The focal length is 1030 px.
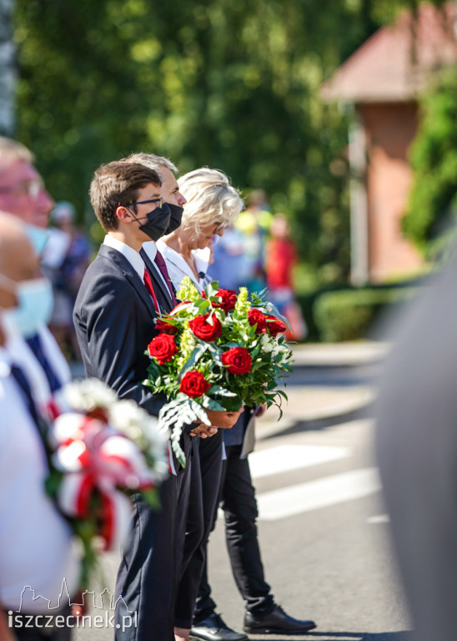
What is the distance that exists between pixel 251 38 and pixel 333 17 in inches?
85.5

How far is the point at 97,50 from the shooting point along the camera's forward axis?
19609mm

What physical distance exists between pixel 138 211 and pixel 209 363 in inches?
26.1

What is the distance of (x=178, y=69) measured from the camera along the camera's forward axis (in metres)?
21.6

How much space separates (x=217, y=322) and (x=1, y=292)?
1.53 meters

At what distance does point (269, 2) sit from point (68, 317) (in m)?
8.10

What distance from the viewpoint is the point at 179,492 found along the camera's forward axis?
397 centimetres

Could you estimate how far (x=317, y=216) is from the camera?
2566 centimetres

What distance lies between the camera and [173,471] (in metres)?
3.75

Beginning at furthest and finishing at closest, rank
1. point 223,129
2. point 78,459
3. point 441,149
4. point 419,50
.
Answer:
point 441,149
point 223,129
point 419,50
point 78,459

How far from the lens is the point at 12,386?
2.37 m

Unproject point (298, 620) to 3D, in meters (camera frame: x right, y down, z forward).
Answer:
(0.35, 1.49, 5.12)

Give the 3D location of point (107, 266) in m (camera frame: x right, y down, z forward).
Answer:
(-0.44, -0.20, 3.79)

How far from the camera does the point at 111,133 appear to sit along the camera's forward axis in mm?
20375

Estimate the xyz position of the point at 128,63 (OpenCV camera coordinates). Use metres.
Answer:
(-1.91, -4.92, 19.78)

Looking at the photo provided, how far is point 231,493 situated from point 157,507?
8.71 ft

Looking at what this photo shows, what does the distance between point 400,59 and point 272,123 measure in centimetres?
1439

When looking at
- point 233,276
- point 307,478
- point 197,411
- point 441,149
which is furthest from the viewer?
point 441,149

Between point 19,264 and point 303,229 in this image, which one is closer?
point 19,264

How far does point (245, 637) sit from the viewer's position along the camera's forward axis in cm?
497

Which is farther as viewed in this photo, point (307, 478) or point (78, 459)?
point (307, 478)

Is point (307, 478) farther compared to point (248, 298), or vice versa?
point (307, 478)

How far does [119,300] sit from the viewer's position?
372 centimetres
